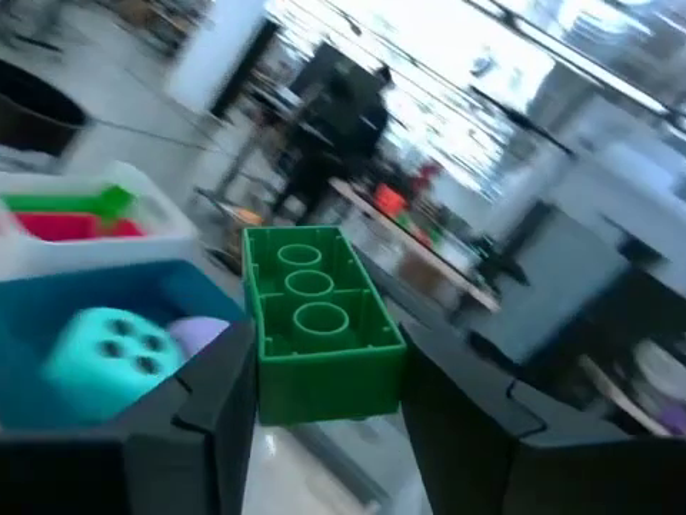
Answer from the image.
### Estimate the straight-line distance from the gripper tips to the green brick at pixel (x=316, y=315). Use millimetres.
6 mm

